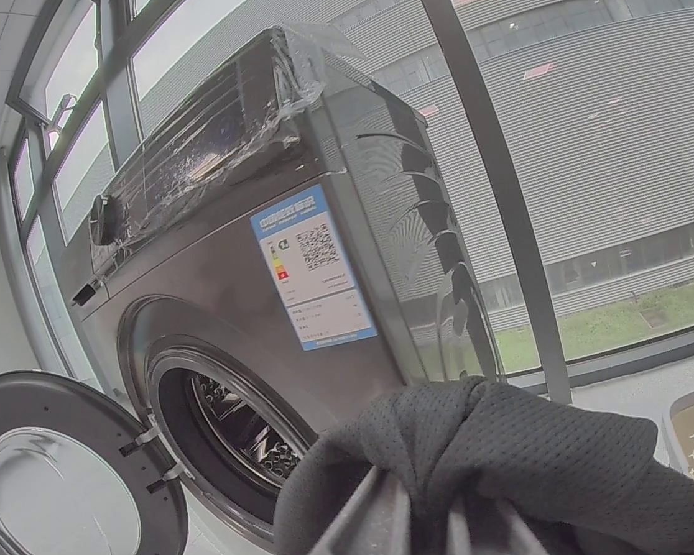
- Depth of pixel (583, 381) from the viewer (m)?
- About 0.788 meters.
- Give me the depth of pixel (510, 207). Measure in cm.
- Roughly 70.7 centimeters.
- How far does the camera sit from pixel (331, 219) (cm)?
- Estimated at 21.2 centimeters.
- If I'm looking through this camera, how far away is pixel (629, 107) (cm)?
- Roughly 59.9 centimeters from the viewpoint.
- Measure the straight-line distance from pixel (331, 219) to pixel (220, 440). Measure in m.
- About 0.508 meters, straight-line.
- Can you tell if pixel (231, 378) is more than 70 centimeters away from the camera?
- No
